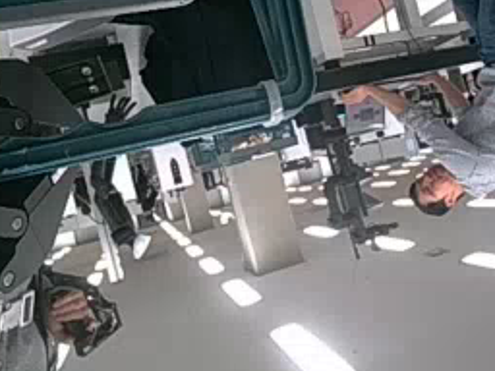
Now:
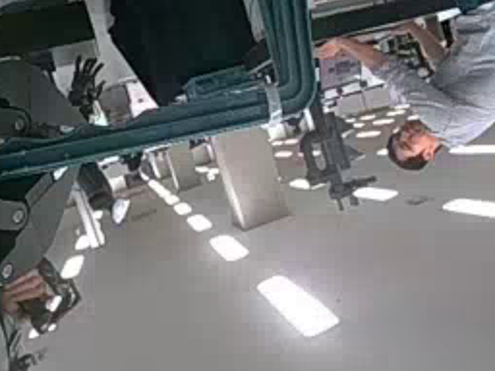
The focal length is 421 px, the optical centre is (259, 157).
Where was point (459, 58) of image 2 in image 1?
[483, 108]
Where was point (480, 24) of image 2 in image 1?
out of view
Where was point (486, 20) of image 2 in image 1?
out of view
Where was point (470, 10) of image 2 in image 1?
out of view
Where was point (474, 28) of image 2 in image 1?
out of view
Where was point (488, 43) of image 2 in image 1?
out of view
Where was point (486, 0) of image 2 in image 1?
out of view
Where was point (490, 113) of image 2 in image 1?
out of view
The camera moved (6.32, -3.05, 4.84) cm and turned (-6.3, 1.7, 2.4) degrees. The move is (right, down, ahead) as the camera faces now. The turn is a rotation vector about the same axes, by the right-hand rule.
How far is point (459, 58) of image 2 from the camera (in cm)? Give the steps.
Match in image 1: (483, 108)
Lens distortion: small
With the camera's turn undone = (483, 108) rotated by (6.3, -1.7, -2.4) degrees = (468, 52)
Disparity in x = 468 - 459 = 9 px, too small to triangulate
Depth ≈ 163.9 cm
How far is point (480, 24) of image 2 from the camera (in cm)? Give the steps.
Match in image 1: out of view, so can't triangulate
Depth ≈ 157.5 cm
